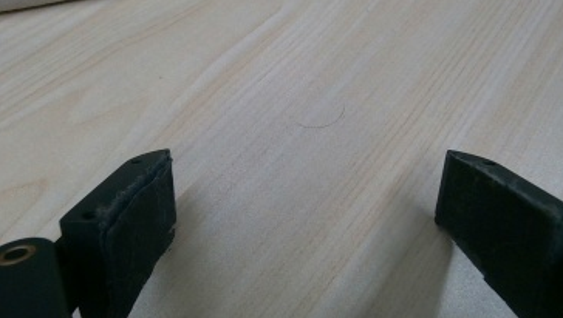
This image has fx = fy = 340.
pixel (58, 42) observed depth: 13.4 cm.
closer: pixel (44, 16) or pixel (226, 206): Pixel (226, 206).
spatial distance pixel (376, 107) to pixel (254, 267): 7.1 cm.
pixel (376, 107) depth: 12.3 cm.
